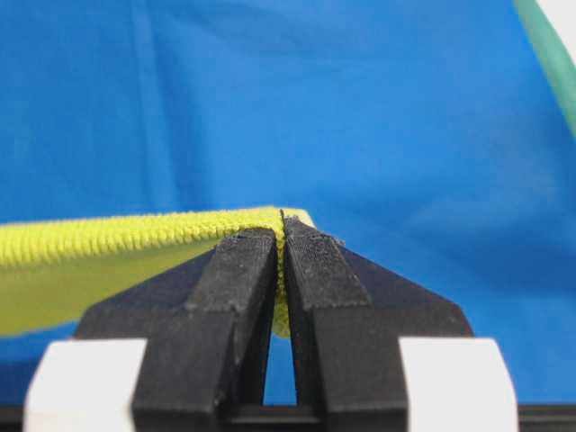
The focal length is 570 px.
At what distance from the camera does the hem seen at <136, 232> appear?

146 mm

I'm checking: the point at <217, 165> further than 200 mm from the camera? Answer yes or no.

Yes

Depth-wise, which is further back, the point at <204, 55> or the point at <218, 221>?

The point at <204, 55>

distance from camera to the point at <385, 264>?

330 mm

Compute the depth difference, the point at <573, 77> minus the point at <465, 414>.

313 mm

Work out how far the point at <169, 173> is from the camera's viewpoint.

340 mm

